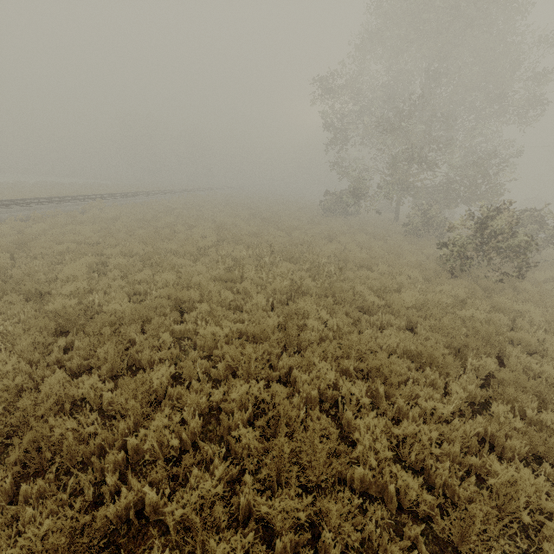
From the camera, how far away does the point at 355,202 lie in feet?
68.7

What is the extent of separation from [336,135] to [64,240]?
20.3 meters

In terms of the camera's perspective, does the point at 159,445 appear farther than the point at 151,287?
No

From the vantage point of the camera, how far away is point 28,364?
450cm

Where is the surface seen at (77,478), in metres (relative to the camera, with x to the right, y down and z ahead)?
(-2.39, 2.41, 3.32)

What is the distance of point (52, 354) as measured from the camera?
198 inches

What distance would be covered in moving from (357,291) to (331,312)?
1778mm

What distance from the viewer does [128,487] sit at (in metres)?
3.21

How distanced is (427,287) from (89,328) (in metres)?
10.2

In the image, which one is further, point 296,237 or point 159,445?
point 296,237

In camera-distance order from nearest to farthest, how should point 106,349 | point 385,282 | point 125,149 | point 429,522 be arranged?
point 429,522
point 106,349
point 385,282
point 125,149

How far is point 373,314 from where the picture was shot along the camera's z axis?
310 inches

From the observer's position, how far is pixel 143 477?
3.45 m

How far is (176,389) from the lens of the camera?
441 cm

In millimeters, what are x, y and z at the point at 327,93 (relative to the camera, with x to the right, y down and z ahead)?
(3833, -13925, 20969)

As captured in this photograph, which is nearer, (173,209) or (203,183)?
(173,209)

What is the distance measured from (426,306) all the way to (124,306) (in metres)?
8.24

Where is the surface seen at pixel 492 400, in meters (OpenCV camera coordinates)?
(3.92, 2.25, 5.04)

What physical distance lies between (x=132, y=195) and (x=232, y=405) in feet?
90.1

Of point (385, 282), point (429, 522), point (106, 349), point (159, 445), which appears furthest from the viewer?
point (385, 282)

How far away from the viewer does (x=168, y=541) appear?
113 inches

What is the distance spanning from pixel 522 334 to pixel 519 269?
5.36 meters

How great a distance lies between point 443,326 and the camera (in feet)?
21.6
